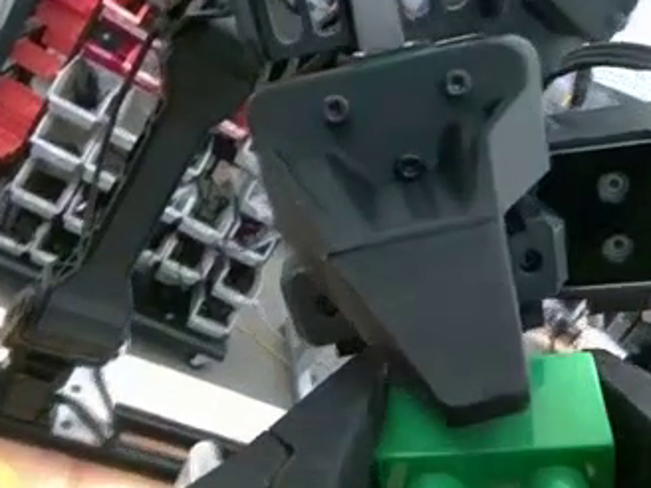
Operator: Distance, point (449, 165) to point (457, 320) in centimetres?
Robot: The distance from point (449, 165) to point (457, 320) is 4.3 centimetres.
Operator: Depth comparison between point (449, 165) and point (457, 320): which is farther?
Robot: Between point (449, 165) and point (457, 320), the greater distance from the camera belongs to point (449, 165).
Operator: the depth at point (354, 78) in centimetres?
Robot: The camera is separated from point (354, 78) by 12.7 centimetres.
